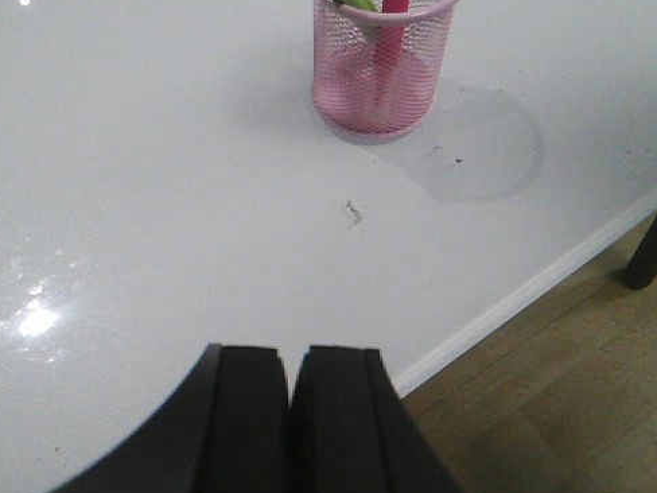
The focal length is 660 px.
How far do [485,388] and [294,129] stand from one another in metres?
0.76

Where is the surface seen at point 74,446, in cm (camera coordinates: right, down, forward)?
(-12.4, 9.8, 32.0)

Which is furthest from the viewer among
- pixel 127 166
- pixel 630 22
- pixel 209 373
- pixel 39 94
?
pixel 630 22

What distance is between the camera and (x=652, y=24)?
0.46 meters

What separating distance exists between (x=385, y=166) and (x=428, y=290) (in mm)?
86

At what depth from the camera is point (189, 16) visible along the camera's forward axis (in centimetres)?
46.9

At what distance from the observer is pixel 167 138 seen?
1.362ft

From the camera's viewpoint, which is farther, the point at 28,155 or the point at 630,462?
the point at 630,462

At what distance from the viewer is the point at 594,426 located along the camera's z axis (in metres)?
1.03

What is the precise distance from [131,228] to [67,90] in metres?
0.12

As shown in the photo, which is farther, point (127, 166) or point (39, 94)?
point (39, 94)

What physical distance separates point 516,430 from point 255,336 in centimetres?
78.9

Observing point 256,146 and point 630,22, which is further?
point 630,22

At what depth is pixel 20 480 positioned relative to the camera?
31.2 cm

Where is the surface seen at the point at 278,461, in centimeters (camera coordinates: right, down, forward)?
(-0.6, 2.7, 8.3)

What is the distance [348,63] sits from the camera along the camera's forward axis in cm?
36.6

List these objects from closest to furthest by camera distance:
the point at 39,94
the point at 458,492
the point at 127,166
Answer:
the point at 458,492 → the point at 127,166 → the point at 39,94

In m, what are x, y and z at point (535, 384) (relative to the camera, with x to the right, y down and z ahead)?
(0.325, 0.217, 1.066)

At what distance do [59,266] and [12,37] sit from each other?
0.20 metres

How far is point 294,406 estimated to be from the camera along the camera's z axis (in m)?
0.11

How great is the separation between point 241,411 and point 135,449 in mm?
18

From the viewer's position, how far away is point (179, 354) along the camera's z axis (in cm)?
34.4

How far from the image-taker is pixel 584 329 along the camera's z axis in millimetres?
1113
